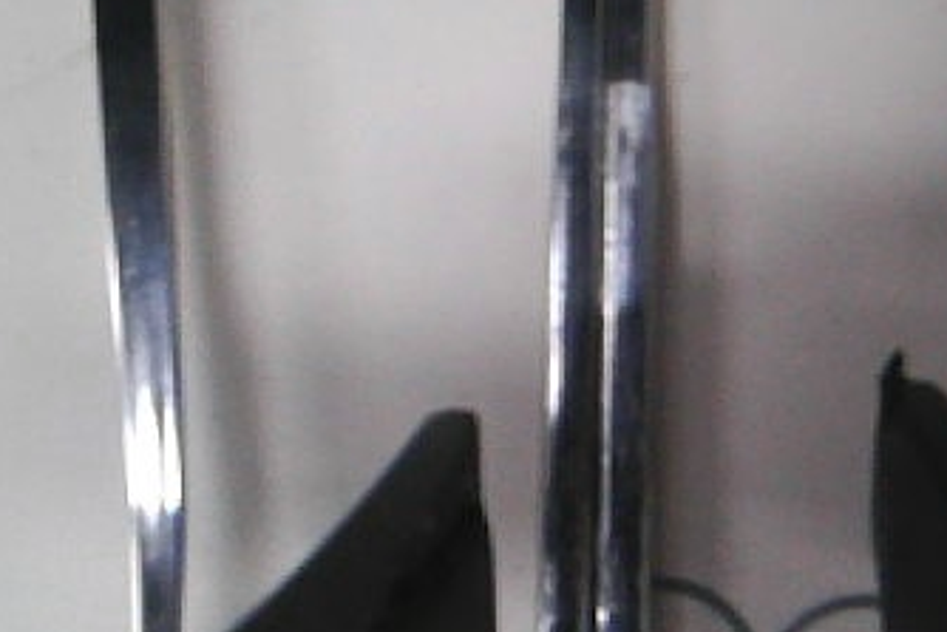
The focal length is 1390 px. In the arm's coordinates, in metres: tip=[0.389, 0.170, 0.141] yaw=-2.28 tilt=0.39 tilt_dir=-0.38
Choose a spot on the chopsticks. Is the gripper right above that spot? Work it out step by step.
Chopsticks: at (605, 185)
Spot straight below the gripper: (726, 431)
Offset right in the image ≈ -0.012 m
Offset up in the image ≈ 0.026 m
Image right, in the arm's axes = (cos(yaw), sin(yaw)) = (cos(-2.28), sin(-2.28)) = (-0.651, -0.759)
Image up, in the arm's axes = (-sin(yaw), cos(yaw)) = (0.759, -0.651)
Move = offset right × image right + offset up × image up = -0.012 × (-0.651, -0.759) + 0.026 × (0.759, -0.651) = (0.028, -0.008) m
Goal = tip + move = (0.389, 0.170) + (0.028, -0.008) = (0.417, 0.162) m
Distance to move = √(0.028² + (-0.008)²) = 0.029 m
Lined up (within 0.02 m)? 0.029 ≥ 0.02, so no
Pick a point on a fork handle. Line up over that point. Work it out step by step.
Fork handle: at (123, 100)
Spot straight below the gripper: (726, 431)
Offset right in the image ≈ -0.061 m
Offset up in the image ≈ 0.036 m
Image right, in the arm's axes = (cos(yaw), sin(yaw)) = (cos(-2.28), sin(-2.28)) = (-0.651, -0.759)
Image up, in the arm's axes = (-sin(yaw), cos(yaw)) = (0.759, -0.651)
Move = offset right × image right + offset up × image up = -0.061 × (-0.651, -0.759) + 0.036 × (0.759, -0.651) = (0.067, 0.023) m
Goal = tip + move = (0.389, 0.170) + (0.067, 0.023) = (0.456, 0.193) m
Distance to move = √(0.067² + 0.023²) = 0.071 m
Already lined up (within 0.02 m)? 0.071 ≥ 0.02, so no
